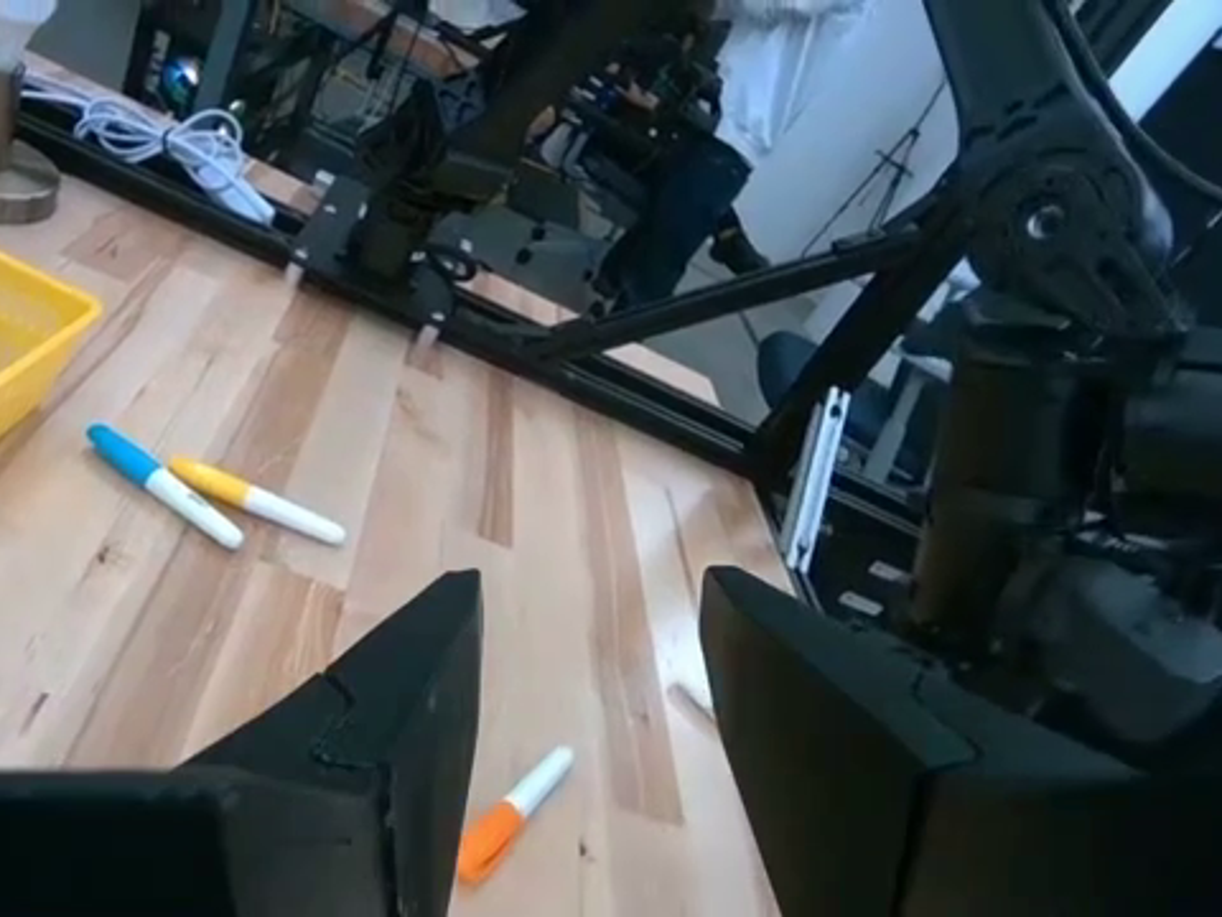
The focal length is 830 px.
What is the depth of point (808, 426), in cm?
67.4
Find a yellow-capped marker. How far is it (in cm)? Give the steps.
Pixel: (210, 482)
Edge pixels: (168, 464), (345, 535)
Size in the image = √((345 - 168)² + (535 - 464)²) = 191 px
Actual size ≈ 8.9 cm
Depth = focal length · actual size / size in the image = 830 · 8.9 / 191 = 38.7 cm
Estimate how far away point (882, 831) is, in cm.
6.5
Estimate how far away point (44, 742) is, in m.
0.271
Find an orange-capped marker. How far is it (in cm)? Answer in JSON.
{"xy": [487, 839], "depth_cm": 31.6}
